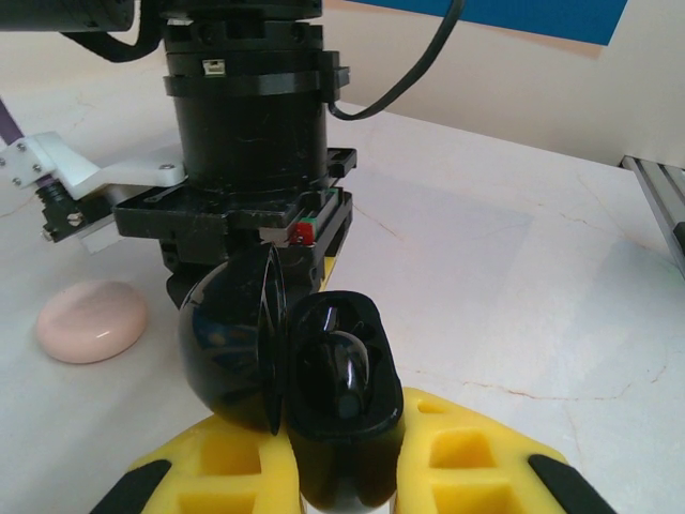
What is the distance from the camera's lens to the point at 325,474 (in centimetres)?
6.7

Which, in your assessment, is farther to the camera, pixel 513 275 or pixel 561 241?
pixel 561 241

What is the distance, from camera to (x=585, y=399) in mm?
220

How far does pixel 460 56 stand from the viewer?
0.588 metres

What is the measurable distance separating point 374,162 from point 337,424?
40.5cm

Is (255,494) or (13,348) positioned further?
(13,348)

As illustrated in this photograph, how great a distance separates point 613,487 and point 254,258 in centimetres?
19.7

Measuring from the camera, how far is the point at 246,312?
6.6 cm

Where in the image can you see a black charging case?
(354,471)

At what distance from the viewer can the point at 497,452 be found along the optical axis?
6.3 cm

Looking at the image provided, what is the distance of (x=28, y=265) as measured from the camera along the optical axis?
0.255 m

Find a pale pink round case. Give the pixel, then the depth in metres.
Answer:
(91, 321), 0.198 metres

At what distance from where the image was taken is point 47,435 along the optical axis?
0.172m

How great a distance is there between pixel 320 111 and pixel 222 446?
0.122 meters

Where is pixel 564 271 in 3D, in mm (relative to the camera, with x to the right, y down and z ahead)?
(169, 11, 319)

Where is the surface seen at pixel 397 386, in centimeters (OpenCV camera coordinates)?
(1.0, 2.3, 7.4)

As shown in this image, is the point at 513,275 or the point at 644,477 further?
the point at 513,275

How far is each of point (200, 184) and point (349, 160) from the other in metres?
0.071

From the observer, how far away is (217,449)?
0.067 m
